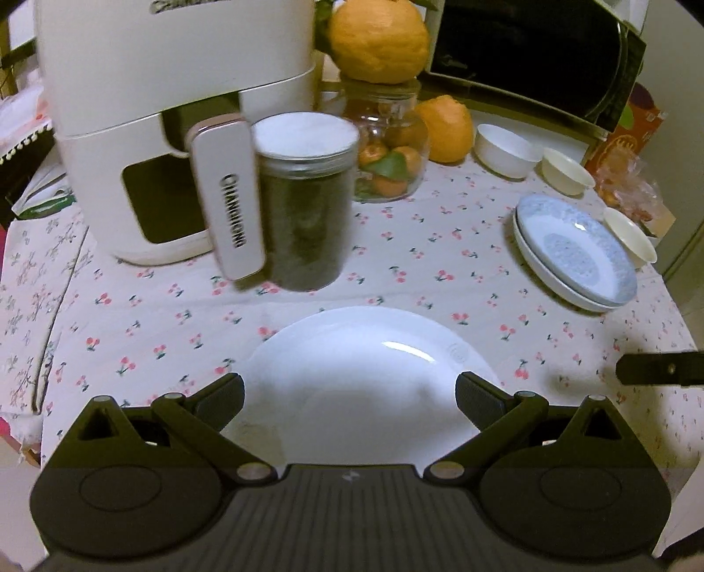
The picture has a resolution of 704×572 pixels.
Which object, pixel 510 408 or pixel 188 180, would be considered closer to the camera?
pixel 510 408

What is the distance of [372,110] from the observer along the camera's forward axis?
26.5cm

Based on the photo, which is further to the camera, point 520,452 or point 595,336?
point 595,336

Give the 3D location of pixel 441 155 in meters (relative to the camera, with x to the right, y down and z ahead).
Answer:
(0.120, -0.187, 0.384)

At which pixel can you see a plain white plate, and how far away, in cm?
(361, 373), 20.7 cm

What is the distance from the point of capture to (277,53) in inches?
6.47

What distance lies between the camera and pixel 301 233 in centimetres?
20.3

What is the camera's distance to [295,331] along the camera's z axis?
19.5cm

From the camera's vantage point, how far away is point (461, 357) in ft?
0.65

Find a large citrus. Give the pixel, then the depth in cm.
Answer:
(444, 127), 35.6 cm

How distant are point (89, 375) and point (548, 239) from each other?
451mm

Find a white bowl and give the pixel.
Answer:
(505,150)

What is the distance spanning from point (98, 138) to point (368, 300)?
0.22 meters

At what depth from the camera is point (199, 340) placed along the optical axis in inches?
8.27

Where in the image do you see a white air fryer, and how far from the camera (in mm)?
[176,109], 150 mm

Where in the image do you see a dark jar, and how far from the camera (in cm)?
[303, 198], 18.1 cm

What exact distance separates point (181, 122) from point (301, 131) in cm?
7.2

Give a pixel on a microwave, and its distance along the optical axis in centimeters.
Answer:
(527, 52), 30.4 centimeters

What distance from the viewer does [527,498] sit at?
0.05m

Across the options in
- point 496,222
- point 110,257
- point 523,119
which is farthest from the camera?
point 523,119

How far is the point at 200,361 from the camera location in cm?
20.1

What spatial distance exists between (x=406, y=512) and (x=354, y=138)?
0.18 m

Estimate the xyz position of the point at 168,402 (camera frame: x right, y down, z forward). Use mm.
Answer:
(-54, 31, 85)
